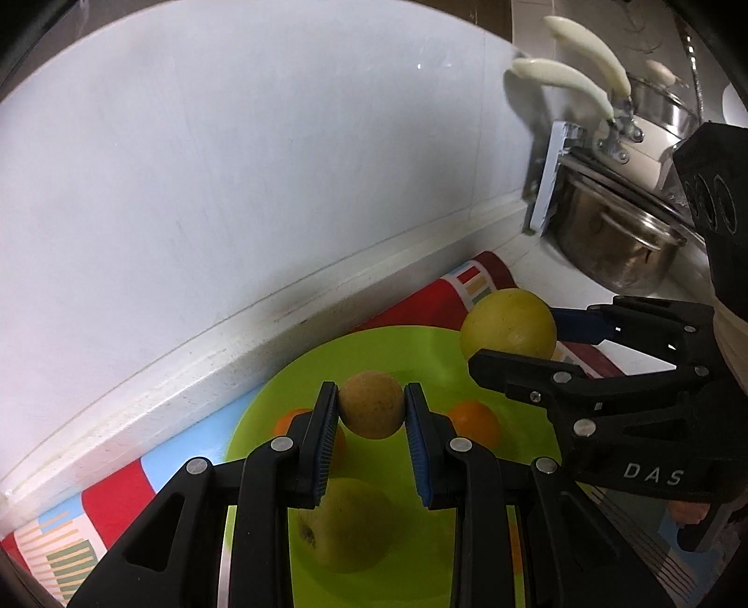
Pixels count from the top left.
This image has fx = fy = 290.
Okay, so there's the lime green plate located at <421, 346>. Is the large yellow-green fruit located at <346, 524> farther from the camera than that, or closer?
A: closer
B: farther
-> A
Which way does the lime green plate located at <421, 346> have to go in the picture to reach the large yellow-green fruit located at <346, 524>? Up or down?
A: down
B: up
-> A
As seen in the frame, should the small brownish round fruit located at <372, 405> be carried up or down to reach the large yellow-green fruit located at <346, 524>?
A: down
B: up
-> A
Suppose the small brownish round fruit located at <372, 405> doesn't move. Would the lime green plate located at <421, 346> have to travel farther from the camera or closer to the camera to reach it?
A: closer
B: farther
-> A
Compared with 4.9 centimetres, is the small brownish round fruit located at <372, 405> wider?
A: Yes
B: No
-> B
